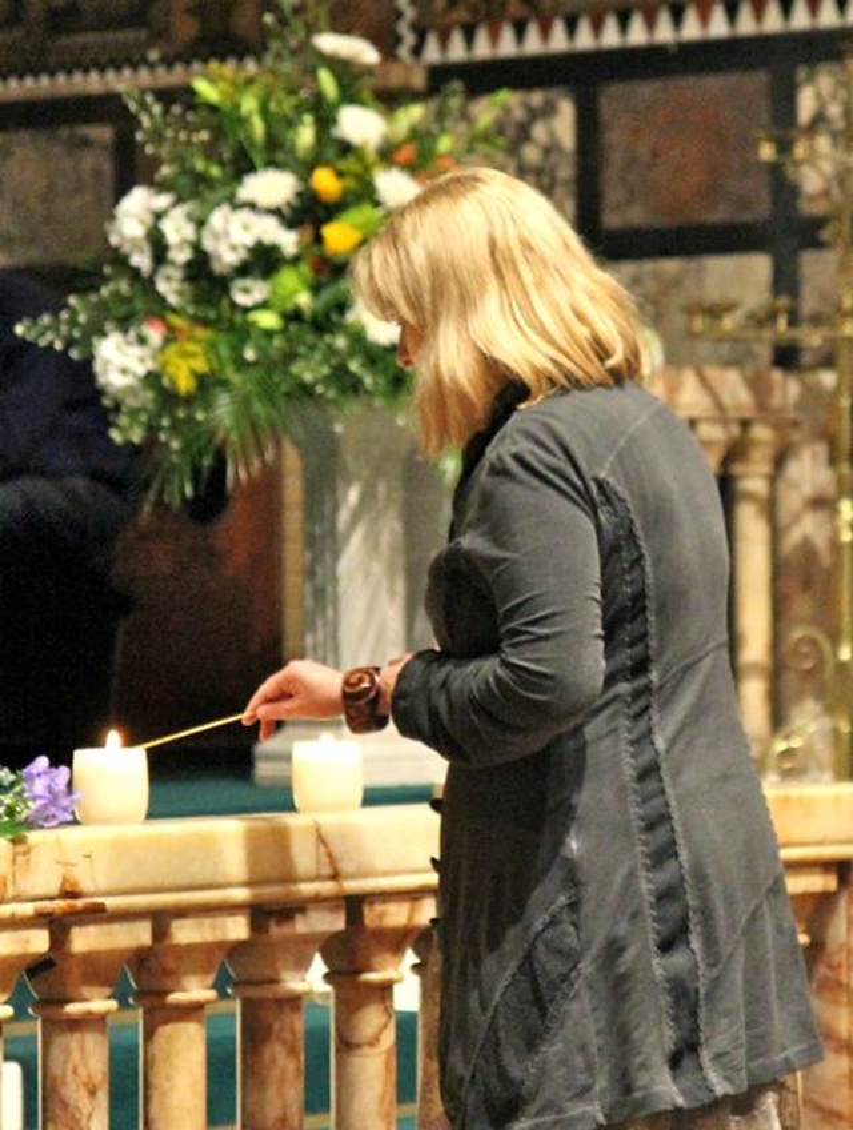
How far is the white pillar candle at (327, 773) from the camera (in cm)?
720.7
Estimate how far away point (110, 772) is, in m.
6.840
